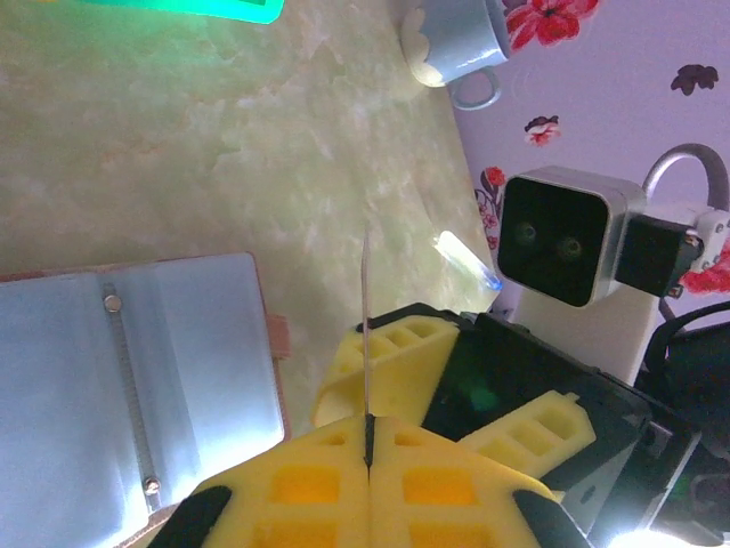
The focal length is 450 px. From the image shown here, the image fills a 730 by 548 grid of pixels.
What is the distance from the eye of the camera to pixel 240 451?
0.201 meters

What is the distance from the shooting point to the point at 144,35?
211 mm

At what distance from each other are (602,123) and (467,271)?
254mm

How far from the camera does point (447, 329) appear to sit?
0.562 ft

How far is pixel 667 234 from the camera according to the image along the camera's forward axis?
0.443ft

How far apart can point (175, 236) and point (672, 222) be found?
0.644 ft

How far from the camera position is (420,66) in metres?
0.480

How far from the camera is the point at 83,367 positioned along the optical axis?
0.509 ft

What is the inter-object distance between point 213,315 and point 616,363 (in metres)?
0.165

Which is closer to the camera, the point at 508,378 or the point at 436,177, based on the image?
the point at 508,378

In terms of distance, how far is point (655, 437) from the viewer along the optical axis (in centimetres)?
14.2

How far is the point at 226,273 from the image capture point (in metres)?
0.209

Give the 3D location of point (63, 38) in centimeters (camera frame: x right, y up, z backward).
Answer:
(-12.2, 9.5, -17.9)

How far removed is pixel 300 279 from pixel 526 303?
0.140m

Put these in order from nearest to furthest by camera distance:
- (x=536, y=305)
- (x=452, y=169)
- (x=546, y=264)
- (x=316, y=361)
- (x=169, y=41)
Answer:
(x=546, y=264), (x=536, y=305), (x=169, y=41), (x=316, y=361), (x=452, y=169)

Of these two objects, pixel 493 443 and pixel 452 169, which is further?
pixel 452 169

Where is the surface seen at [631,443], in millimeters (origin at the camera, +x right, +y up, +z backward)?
(73, -47, -122)

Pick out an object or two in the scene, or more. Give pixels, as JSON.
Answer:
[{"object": "card", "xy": [365, 331]}]
